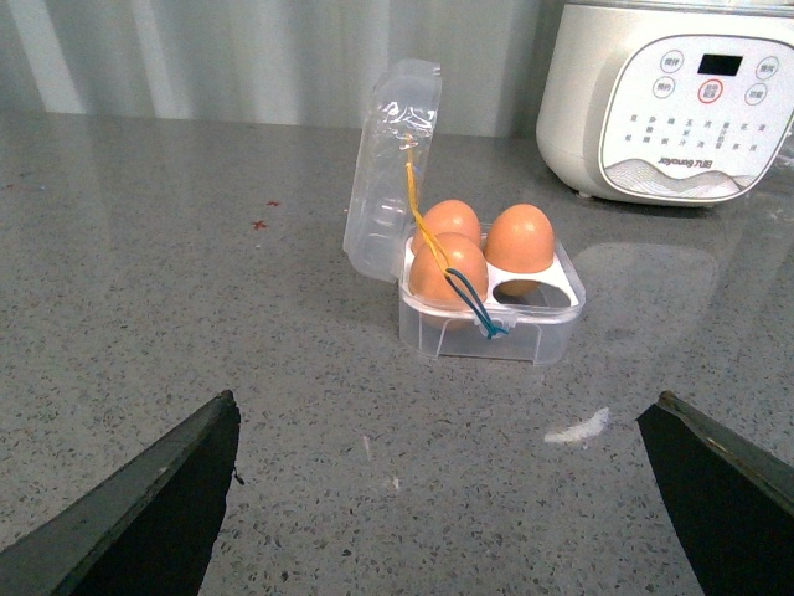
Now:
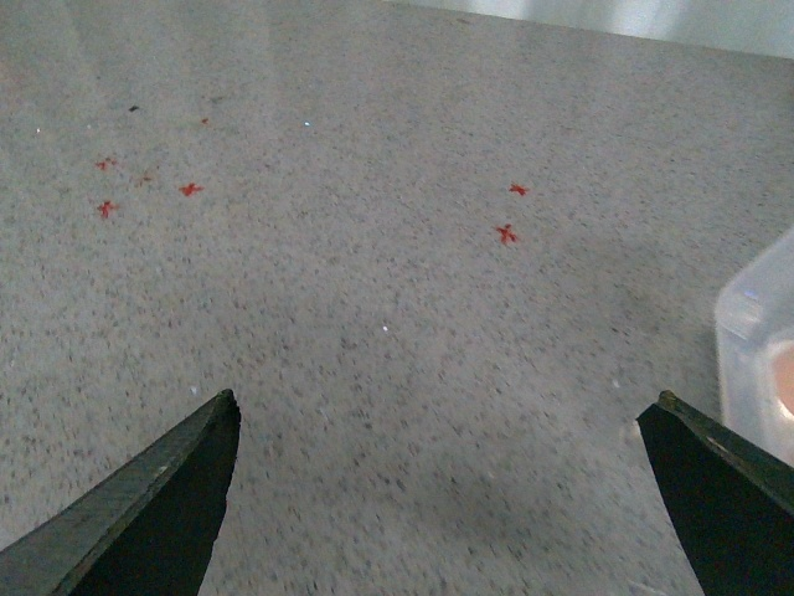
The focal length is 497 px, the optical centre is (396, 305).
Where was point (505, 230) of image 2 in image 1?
[258, 223]
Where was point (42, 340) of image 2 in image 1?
out of view
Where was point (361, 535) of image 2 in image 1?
[107, 379]
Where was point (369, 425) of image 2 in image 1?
[126, 325]
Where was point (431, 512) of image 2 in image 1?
[168, 360]
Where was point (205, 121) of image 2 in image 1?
[10, 186]
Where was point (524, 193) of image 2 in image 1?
[277, 204]
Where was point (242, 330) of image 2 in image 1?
[23, 291]
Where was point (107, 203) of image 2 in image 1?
out of view
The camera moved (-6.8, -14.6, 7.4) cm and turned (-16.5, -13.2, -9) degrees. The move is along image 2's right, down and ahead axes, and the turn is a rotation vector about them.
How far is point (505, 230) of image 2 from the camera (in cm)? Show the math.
Same point in image 1: (258, 223)
Lens distortion: small
Without the rotation = (258, 223) rotated by (16.5, 13.2, 9) degrees = (396, 56)
Disparity in y = 56 − 230 = -174 px
Pixels from centre = 56 − 305 = -249 px
Depth = (focal length × move down − pixels from centre × move ahead) ÷ disparity = (497 × (-14.6) − (-249) × 7.4) ÷ (-174) = (-7256.2 − (-1842.6)) ÷ (-174) = -5413.6 ÷ (-174) = 31.1 cm
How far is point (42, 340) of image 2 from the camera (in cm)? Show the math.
Same point in image 1: out of view, so can't triangulate
Depth ≈ 24.9 cm
